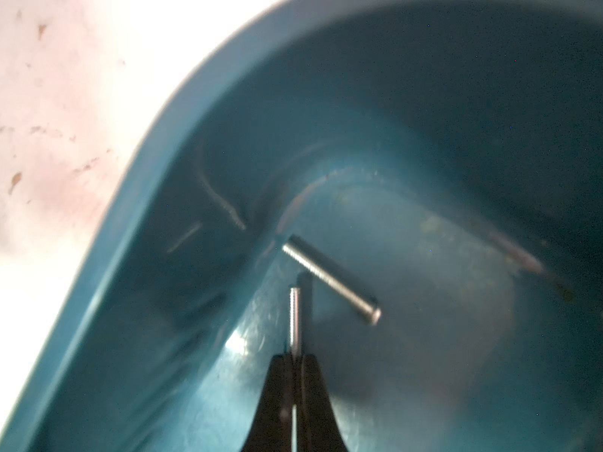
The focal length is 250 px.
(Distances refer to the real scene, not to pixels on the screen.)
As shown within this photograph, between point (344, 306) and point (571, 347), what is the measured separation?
0.270ft

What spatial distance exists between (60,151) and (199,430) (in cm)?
12.6

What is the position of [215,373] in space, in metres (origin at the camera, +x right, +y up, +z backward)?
(-0.036, -0.057, -0.105)

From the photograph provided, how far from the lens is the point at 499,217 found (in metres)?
0.088

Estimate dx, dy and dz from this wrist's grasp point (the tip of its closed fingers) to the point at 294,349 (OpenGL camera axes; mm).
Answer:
(-4, 6, -3)

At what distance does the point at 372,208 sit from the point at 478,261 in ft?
0.140

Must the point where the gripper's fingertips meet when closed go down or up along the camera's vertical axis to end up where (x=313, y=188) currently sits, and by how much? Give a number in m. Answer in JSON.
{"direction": "up", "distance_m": 0.064}

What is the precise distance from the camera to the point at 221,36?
0.100m

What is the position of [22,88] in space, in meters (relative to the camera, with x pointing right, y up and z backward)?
(-0.120, 0.055, -0.109)

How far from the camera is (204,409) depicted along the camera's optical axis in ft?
0.347

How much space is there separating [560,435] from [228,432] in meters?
0.126

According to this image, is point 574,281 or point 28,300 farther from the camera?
point 28,300

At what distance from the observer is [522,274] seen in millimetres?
92

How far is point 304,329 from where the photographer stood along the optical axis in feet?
0.329

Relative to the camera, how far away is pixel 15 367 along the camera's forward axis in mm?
116

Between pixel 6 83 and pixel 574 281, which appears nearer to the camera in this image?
pixel 574 281

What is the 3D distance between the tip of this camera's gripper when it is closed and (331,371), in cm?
1.3

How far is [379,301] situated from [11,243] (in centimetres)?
16.1

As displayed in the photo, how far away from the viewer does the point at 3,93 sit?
0.359ft

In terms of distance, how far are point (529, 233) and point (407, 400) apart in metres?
0.072

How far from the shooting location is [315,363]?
0.280 feet

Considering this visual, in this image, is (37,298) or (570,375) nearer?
(570,375)

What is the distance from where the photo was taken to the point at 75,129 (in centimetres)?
10.7

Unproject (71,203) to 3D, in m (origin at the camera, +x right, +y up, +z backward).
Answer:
(-0.099, 0.009, -0.109)

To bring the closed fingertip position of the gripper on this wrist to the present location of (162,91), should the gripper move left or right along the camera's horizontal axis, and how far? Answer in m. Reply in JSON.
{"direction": "left", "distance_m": 0.057}
